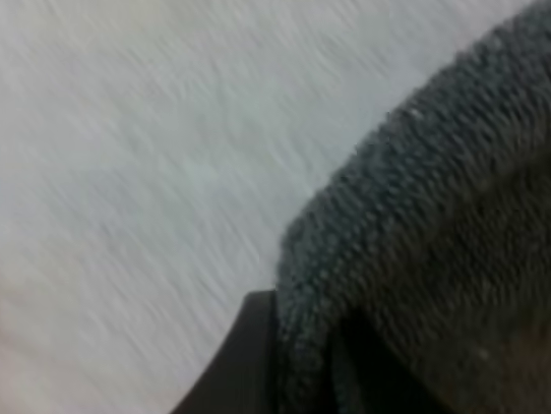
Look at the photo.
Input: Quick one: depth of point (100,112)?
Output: 12.2 inches
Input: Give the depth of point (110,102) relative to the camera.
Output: 12.0 inches
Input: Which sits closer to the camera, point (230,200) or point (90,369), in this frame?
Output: point (230,200)
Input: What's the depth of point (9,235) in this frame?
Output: 14.7 inches
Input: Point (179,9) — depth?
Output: 10.7 inches
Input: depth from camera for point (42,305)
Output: 14.5 inches
